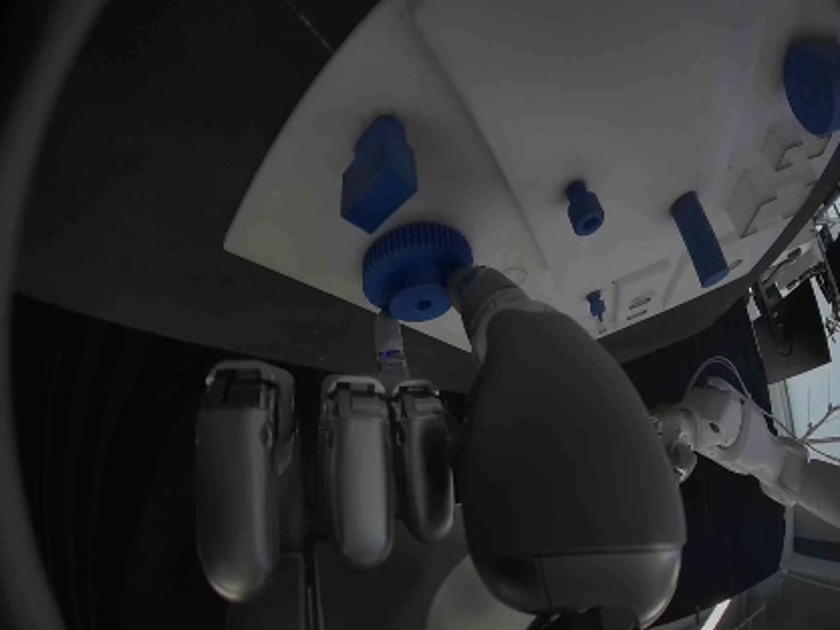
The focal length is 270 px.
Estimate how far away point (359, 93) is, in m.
0.064
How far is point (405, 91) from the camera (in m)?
0.067
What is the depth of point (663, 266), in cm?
18.5
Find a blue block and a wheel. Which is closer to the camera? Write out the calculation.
Blue block: at (377, 174), depth ≈ 6.4 cm
Wheel: at (417, 266), depth ≈ 12.2 cm
Comparison: 6.4 < 12.2
Closer to the camera: blue block
